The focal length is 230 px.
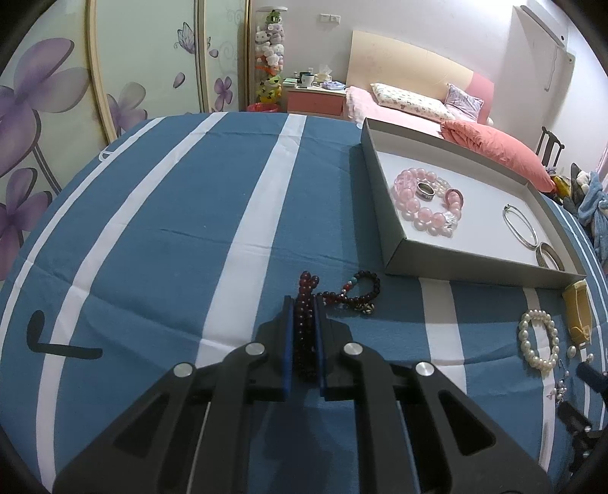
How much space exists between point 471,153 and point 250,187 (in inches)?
12.03

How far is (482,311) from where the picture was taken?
5.22 inches

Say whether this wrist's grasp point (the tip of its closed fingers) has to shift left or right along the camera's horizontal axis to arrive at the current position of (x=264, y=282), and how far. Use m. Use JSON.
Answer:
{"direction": "left", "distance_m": 0.023}

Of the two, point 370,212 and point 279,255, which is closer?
point 279,255

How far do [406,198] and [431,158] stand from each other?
132 mm

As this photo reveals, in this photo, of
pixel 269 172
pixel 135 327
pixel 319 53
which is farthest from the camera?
pixel 319 53

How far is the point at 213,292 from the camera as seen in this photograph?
131mm

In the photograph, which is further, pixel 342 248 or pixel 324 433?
pixel 342 248

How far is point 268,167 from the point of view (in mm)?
217

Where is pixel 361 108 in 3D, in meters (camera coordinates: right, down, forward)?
(0.379, -0.907, 1.289)

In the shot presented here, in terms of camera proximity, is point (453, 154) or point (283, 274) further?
point (453, 154)

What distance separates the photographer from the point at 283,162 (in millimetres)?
225

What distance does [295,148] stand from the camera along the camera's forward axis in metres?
0.247

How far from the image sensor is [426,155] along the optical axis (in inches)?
10.30

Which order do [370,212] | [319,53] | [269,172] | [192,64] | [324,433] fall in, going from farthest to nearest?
[319,53]
[192,64]
[269,172]
[370,212]
[324,433]

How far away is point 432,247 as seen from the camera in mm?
121

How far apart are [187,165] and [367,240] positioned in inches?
7.72

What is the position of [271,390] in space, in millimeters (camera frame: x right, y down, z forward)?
(-10, 44, 62)

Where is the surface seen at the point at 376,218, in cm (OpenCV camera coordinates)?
(5.9, -2.4, 18.3)

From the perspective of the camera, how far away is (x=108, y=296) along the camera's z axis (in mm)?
116

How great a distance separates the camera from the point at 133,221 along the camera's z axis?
0.529 ft

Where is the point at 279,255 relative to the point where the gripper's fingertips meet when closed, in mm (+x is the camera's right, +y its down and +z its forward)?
(-15, -30, 22)

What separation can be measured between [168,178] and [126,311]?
5.58 inches

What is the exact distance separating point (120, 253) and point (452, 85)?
240.0cm

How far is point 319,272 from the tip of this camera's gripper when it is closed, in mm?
27

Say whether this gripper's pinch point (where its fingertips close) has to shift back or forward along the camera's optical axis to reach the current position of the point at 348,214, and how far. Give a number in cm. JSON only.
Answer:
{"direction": "forward", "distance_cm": 5.3}

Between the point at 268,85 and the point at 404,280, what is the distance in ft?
6.498
